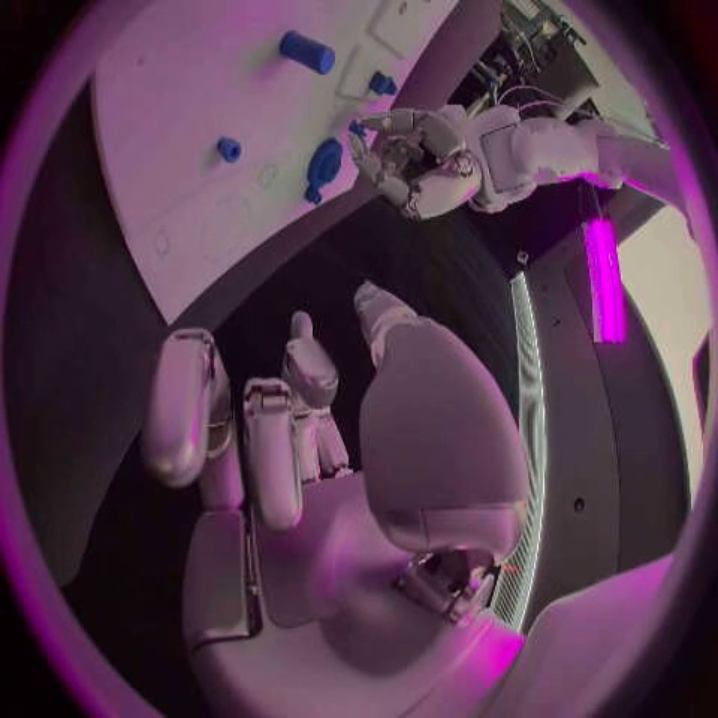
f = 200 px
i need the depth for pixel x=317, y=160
approximately 20.6 cm
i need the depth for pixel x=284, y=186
approximately 20.5 cm
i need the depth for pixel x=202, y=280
approximately 18.2 cm
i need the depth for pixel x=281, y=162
approximately 17.0 cm
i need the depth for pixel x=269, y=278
approximately 35.8 cm
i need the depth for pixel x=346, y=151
approximately 25.6 cm
